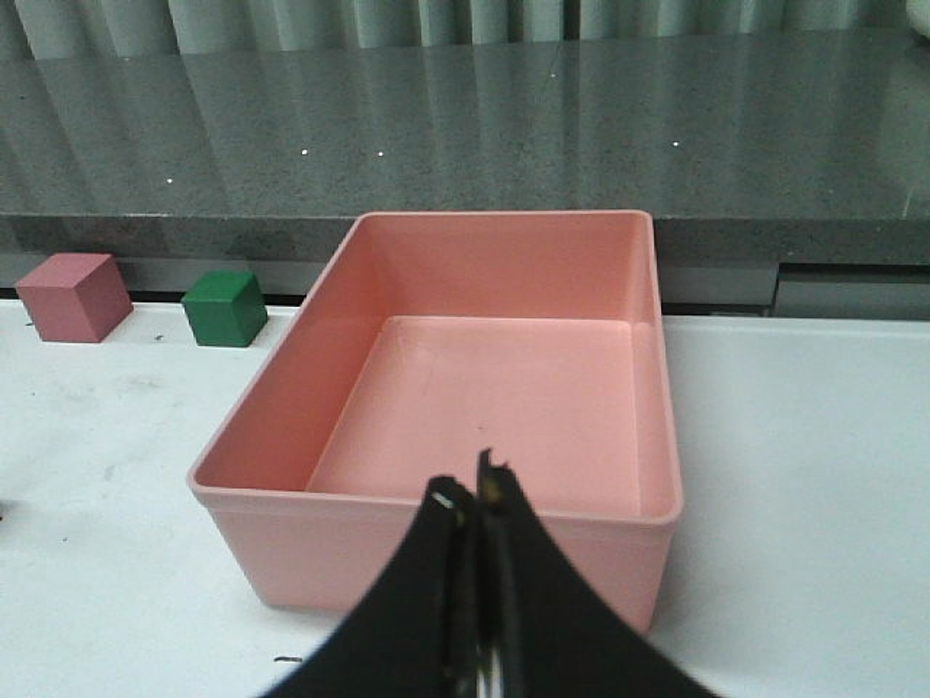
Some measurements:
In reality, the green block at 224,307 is 6.4 centimetres wide.
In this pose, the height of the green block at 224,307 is 5.0 centimetres.
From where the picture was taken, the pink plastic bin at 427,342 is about 61.1 centimetres away.
